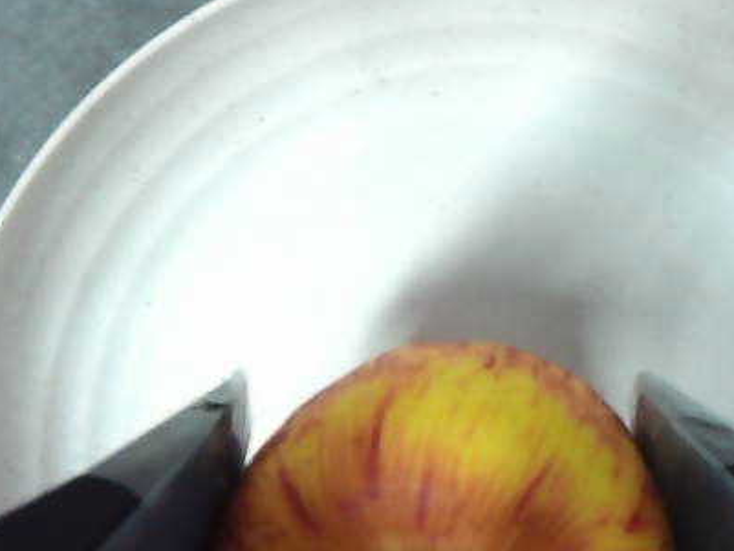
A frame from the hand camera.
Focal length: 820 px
Subtracting the depth of the apple @ (447,520) from that of the point at (313,233) gives 7.1 cm.
Taking depth into account, the apple @ (447,520) and the point at (313,233) are 8.1 cm apart.
When the point at (566,464) and the point at (639,226) are compared by camera distance, the farther is the point at (639,226).
Measured from the camera, the plate @ (447,134) is 15.4 cm away.
From where the picture was taken, the point at (127,420) is about 17.3 cm away.
Of the two, the point at (727,324) and the point at (174,354), the farther is the point at (174,354).
